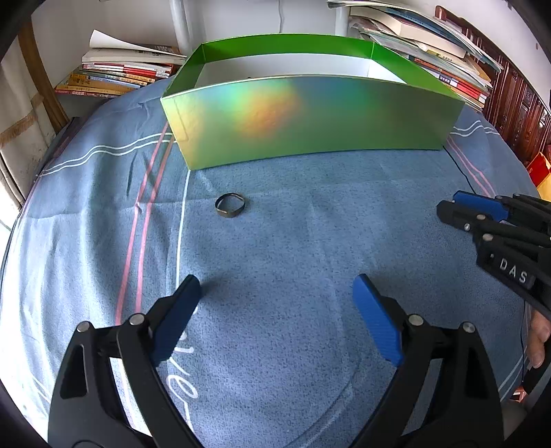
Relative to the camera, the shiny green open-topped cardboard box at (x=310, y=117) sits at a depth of 14.0 cm.
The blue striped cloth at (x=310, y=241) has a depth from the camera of 13.3 cm.
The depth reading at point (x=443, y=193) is 15.1 cm.
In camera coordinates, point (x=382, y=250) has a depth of 12.7 cm.
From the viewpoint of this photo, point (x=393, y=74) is 21.9 cm away.
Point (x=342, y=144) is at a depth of 16.7 cm.
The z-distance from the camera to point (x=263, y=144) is 15.6 cm.
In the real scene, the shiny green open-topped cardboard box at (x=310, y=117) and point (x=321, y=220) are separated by 7.4 cm, point to point.
